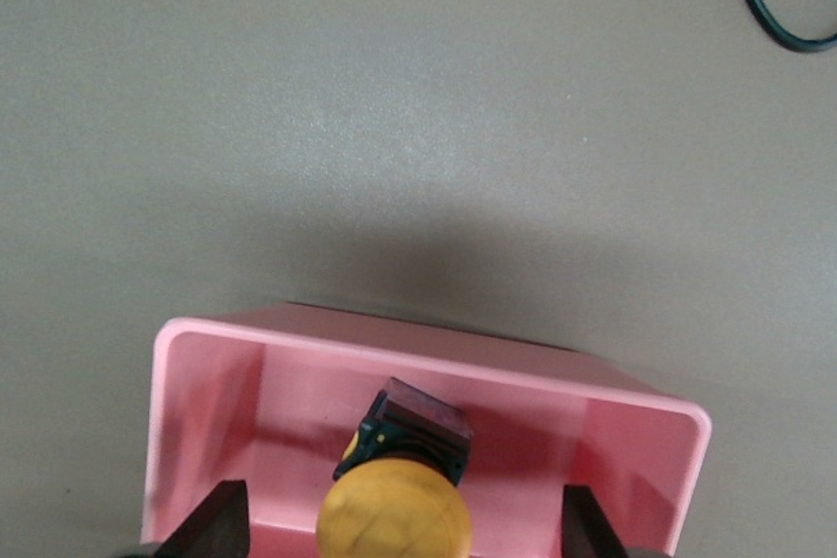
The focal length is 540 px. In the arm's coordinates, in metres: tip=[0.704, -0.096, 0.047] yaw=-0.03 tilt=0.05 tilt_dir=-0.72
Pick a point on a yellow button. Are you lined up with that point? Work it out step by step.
Yellow button: pixel (392, 531)
Spot straight below the gripper: (410, 497)
Gap right in the image ≈ -0.003 m
Gap up in the image ≈ 0.010 m (measured parallel to the ground, though from here the point appears below the landing spot)
Image right, in the arm's axes = (cos(yaw), sin(yaw)) = (cos(-0.03), sin(-0.03)) = (1.000, -0.030)
Image up, in the arm's axes = (-sin(yaw), cos(yaw)) = (0.030, 1.000)
Move = gap right * image right + gap up * image up = -0.003 * (1.000, -0.030) + 0.010 * (0.030, 1.000) = (-0.003, 0.010) m
Target = tip + move = (0.704, -0.096) + (-0.003, 0.010) = (0.701, -0.086) m
Length of the move = sqrt((-0.003)^2 + 0.010^2) = 0.010 m
Lined up (within 0.02 m)? 0.010 < 0.02, so yes
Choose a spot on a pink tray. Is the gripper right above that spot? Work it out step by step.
Pink tray: pixel (430, 351)
Spot straight below the gripper: (410, 497)
Gap right in the image ≈ 0.007 m
Gap up in the image ≈ 0.048 m
Image right, in the arm's axes = (cos(yaw), sin(yaw)) = (cos(-0.03), sin(-0.03)) = (1.000, -0.030)
Image up, in the arm's axes = (-sin(yaw), cos(yaw)) = (0.030, 1.000)
Move = gap right * image right + gap up * image up = 0.007 * (1.000, -0.030) + 0.048 * (0.030, 1.000) = (0.008, 0.048) m
Target = tip + move = (0.704, -0.096) + (0.008, 0.048) = (0.712, -0.048) m
Length of the move = sqrt(0.008^2 + 0.048^2) = 0.049 m
Lined up (within 0.02 m)? 0.049 >= 0.02, so no
